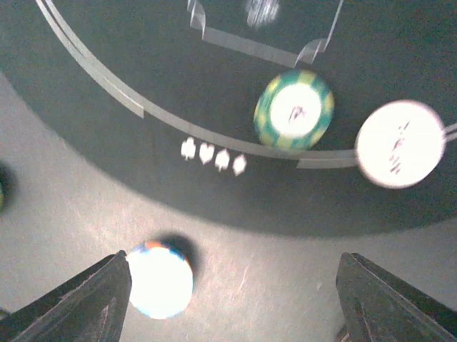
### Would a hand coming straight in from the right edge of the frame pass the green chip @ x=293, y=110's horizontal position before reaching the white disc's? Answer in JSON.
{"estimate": "no"}

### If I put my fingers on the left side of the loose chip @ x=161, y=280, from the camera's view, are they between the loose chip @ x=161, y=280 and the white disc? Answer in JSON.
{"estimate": "no"}

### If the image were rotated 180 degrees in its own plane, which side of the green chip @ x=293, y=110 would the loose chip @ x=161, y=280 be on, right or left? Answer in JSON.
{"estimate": "right"}

